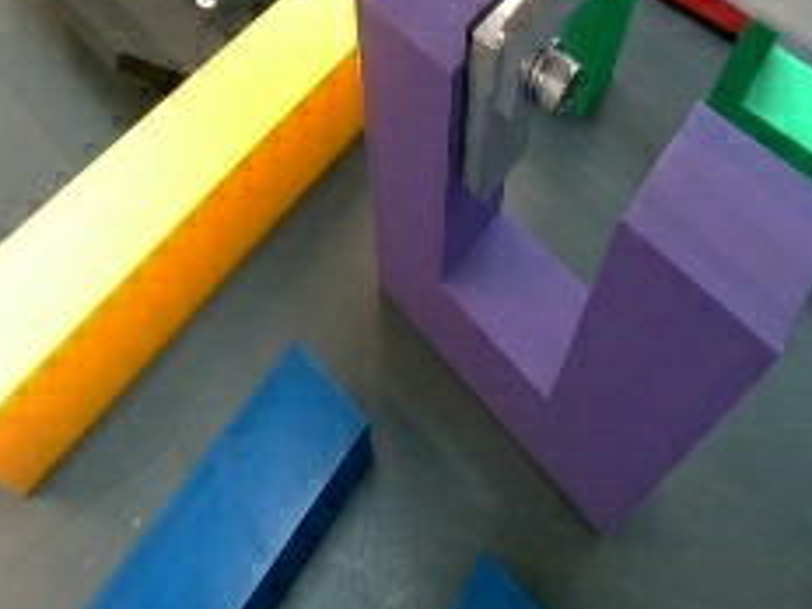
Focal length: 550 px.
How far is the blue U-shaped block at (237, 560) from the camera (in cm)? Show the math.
Actual size ≈ 3.7 cm
Edge pixels: (169, 508), (282, 595)
Apparent size = √((282 − 169)² + (595 − 508)²) = 143 px
Distance from the camera = focal length × actual size ÷ apparent size = 550 × 3.7 ÷ 143 = 14.2 cm
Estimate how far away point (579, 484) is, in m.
0.168
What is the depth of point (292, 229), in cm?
21.6
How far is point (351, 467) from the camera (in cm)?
16.0
